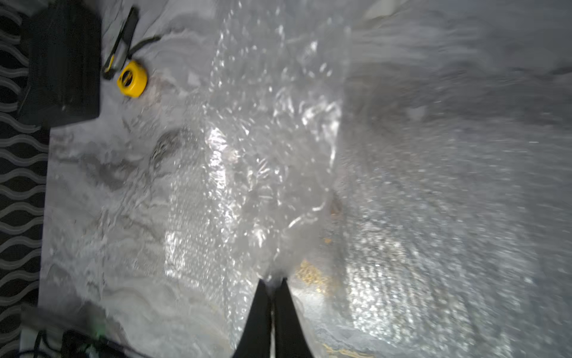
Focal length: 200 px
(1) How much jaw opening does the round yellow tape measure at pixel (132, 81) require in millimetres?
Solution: 55
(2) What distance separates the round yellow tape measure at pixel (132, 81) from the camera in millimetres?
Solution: 384
